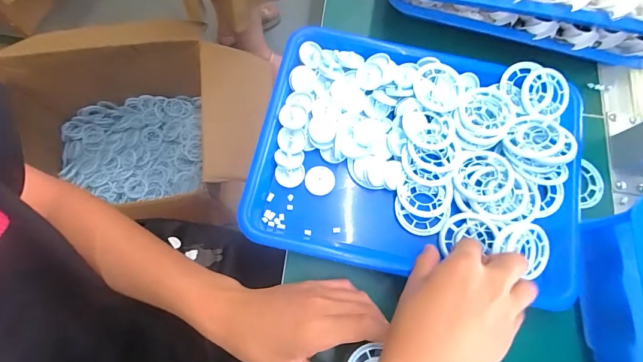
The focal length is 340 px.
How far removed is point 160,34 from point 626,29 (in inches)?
33.93

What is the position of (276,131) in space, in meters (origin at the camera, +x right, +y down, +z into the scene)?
(-0.048, -0.053, 0.369)

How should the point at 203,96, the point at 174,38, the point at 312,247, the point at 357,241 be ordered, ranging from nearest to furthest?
the point at 312,247
the point at 357,241
the point at 174,38
the point at 203,96

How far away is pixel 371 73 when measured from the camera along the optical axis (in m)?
0.382

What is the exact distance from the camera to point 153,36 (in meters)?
0.815

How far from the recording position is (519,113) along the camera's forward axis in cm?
37.9

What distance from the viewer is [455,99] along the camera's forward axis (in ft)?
1.239

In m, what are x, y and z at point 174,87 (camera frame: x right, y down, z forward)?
(-0.415, -0.264, 0.969)

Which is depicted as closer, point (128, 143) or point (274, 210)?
point (274, 210)

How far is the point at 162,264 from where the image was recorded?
32.8cm

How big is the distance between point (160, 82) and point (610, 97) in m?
0.969

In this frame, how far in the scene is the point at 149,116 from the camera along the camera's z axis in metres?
1.016

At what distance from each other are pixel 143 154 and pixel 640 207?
1.073m

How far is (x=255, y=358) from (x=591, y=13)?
477 mm

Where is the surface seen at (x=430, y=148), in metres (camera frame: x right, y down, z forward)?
(0.116, -0.034, 0.365)

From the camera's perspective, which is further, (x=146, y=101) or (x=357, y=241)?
(x=146, y=101)

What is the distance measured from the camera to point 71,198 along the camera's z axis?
35.1 centimetres

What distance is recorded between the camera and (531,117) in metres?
0.378

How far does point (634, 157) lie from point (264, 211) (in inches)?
16.15

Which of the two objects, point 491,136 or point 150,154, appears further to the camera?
point 150,154

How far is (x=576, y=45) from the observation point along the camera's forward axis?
1.298 ft

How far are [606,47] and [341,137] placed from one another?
0.336 meters

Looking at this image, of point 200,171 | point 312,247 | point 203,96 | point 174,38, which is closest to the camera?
point 312,247
